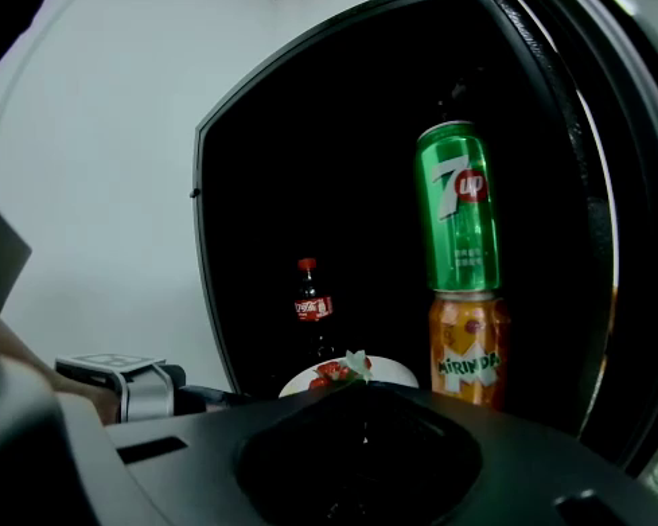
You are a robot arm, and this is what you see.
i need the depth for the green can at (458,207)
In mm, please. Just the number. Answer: 97
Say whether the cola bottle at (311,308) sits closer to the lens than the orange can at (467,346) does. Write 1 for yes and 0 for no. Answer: 0
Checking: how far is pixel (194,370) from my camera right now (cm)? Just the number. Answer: 42.7
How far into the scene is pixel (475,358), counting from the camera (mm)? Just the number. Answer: 91
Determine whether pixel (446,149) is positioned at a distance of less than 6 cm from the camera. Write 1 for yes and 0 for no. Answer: 0
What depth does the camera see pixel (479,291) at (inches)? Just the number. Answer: 3.7
